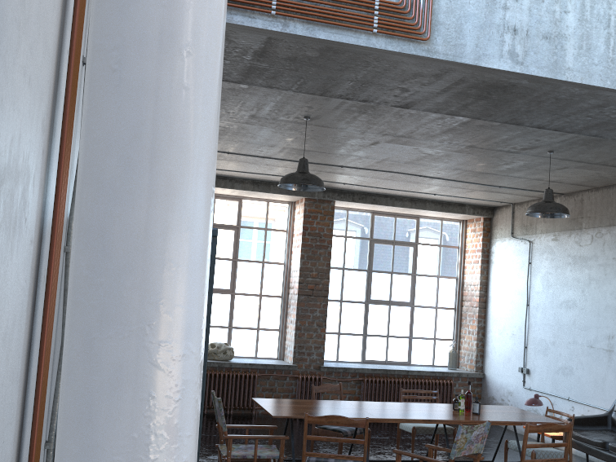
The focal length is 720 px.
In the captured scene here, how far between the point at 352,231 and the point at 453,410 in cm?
612

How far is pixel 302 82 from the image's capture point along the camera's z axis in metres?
4.79

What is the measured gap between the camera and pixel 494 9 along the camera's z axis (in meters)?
4.23

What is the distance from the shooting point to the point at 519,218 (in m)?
12.5

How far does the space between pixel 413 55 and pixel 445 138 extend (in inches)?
164

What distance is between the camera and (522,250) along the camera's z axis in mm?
12272

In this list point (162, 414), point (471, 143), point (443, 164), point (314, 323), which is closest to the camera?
point (162, 414)

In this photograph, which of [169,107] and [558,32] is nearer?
[169,107]

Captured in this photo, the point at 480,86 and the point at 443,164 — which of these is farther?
the point at 443,164

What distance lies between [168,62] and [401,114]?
6.65 meters

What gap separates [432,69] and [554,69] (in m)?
0.73

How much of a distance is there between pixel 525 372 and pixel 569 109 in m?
7.70

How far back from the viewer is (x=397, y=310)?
44.8ft

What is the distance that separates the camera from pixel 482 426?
6457 mm

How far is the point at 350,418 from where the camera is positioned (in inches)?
251

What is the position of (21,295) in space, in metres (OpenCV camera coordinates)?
(-0.60, 0.14, 1.53)

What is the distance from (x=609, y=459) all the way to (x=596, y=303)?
266cm

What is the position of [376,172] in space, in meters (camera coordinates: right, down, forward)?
(1.01, -0.86, 10.62)

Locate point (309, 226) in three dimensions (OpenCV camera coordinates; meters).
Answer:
(0.03, -0.08, 12.52)

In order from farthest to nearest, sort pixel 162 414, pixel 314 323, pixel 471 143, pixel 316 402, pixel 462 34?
pixel 314 323 > pixel 471 143 > pixel 316 402 > pixel 462 34 > pixel 162 414

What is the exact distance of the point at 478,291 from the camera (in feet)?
43.7

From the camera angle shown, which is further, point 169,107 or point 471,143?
point 471,143

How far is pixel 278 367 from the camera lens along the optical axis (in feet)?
39.8
